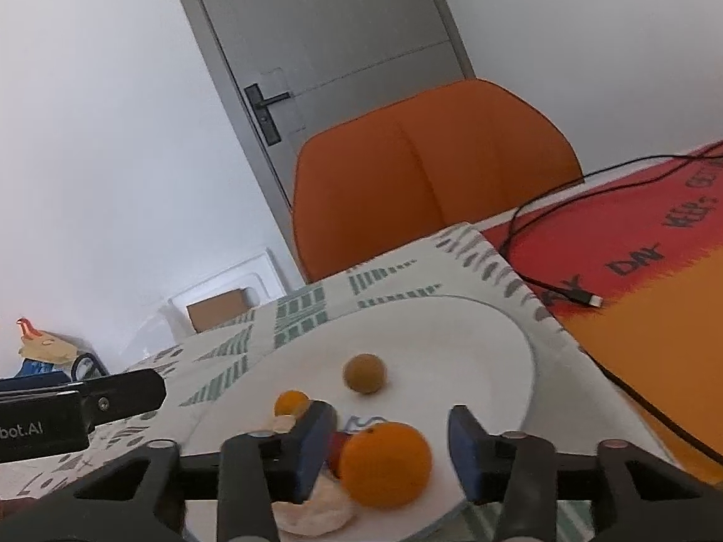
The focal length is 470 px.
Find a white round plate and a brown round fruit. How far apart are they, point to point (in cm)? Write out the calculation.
White round plate: pixel (448, 353), depth ≈ 27.5 cm
Brown round fruit: pixel (364, 373), depth ≈ 28.8 cm
Difference across the image ≈ 5.2 cm
Depth difference = 28.8 − 27.5 = 1.3 cm
Straight-line distance = √(difference across the image² + depth difference²) = √(5.2² + 1.3²) = 5.4 cm
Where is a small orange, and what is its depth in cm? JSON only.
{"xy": [385, 466], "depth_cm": 19.5}
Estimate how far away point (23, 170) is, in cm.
141.8
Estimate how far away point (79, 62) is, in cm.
132.2
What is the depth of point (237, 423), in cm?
28.1
